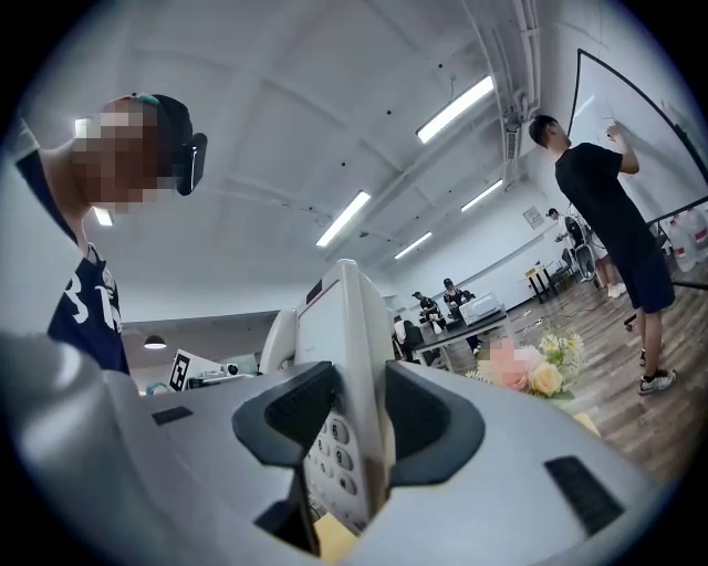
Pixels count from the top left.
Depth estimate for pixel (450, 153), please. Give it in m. 2.726 metres
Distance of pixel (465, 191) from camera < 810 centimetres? Yes
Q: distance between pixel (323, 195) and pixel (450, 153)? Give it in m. 2.823 metres
